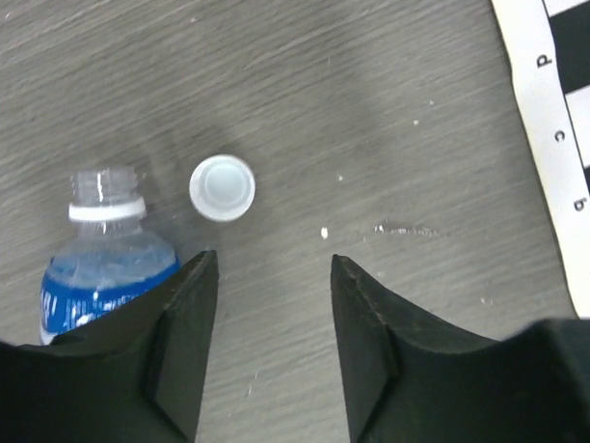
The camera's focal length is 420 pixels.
how wide the small white bottle cap is in m? A rough figure will do.
=> 0.03
If you stretched a string from the small white bottle cap at [223, 187] straight to the blue label at [85, 301], how long would it be in m? A rough figure will do.
=> 0.08
